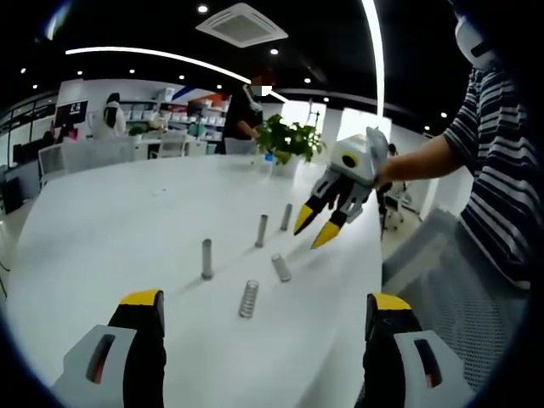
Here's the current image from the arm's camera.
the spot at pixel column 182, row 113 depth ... 13 feet
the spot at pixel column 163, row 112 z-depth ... 12 feet
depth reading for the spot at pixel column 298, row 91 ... 14 feet
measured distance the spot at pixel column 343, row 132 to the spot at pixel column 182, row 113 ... 15 feet
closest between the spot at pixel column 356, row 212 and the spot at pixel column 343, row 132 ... the spot at pixel column 356, row 212
